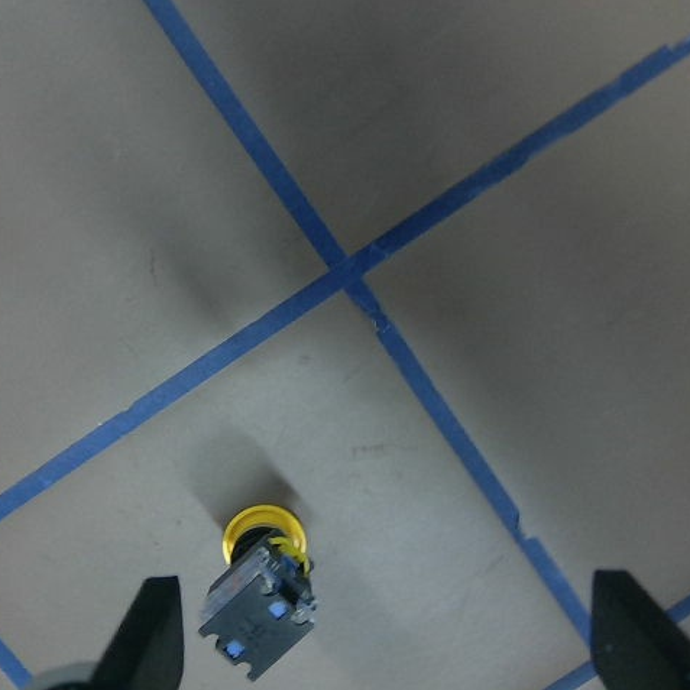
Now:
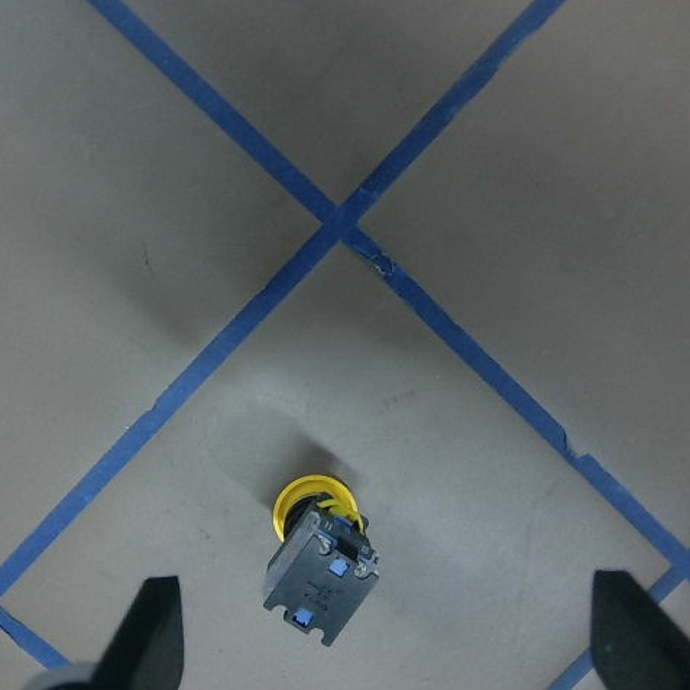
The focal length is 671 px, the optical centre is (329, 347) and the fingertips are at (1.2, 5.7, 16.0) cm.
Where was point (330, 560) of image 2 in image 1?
[271, 601]
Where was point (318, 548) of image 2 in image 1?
[262, 588]
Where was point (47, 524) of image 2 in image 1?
[2, 499]
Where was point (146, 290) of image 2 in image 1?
[146, 296]
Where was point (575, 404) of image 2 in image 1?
[533, 488]
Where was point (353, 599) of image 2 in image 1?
[285, 643]
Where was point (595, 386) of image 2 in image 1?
[556, 475]
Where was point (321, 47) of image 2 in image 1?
[364, 102]
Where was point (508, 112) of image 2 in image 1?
[528, 203]
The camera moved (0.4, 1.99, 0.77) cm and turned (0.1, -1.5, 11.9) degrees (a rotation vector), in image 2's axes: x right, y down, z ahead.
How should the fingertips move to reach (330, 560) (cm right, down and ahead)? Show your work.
Same point in image 1: (271, 601)
Lens distortion: small
Corrected for the turn = (271, 601) rotated by (-0.1, 1.5, -11.9) degrees = (342, 607)
Parallax in y = 607 - 560 = 47 px
Pixels from centre = 607 - 347 = 260 px
Depth = (focal length * move down - pixels from centre * move ahead) / parallax = (671 * 1.99 - 260 * 0.77) / 47 = (1335.29 - 200.2) / 47 = 1135.09 / 47 = 24.2 cm
Right of the camera = (x - centre x) * depth / focal length = (330 - 329) * 24.2 / 671 = 0.0 cm
Down from the camera = (y - centre y) * depth / focal length = (560 - 347) * 24.2 / 671 = 7.7 cm
Offset = (right, down, depth) - fingertips = (0.0, 7.7, 24.2) - (1.2, 5.7, 16.0) = (-1.2, 2.0, 8.2) cm
Between the fingers? no
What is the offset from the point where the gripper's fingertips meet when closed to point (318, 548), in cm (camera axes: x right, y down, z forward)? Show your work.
Same point in image 1: (262, 588)
Lens distortion: small
Corrected for the turn = (262, 588) rotated by (-0.1, 1.5, -11.9) degrees = (331, 596)
Parallax in y = 596 - 548 = 48 px
Pixels from centre = 596 - 347 = 249 px
Depth = (focal length * move down - pixels from centre * move ahead) / parallax = (671 * 1.99 - 249 * 0.77) / 48 = (1335.29 - 191.73) / 48 = 1143.56 / 48 = 23.8 cm
Right of the camera = (x - centre x) * depth / focal length = (318 - 329) * 23.8 / 671 = -0.4 cm
Down from the camera = (y - centre y) * depth / focal length = (548 - 347) * 23.8 / 671 = 7.1 cm
Offset = (right, down, depth) - fingertips = (-0.4, 7.1, 23.8) - (1.2, 5.7, 16.0) = (-1.6, 1.4, 7.8) cm
Between the fingers? no
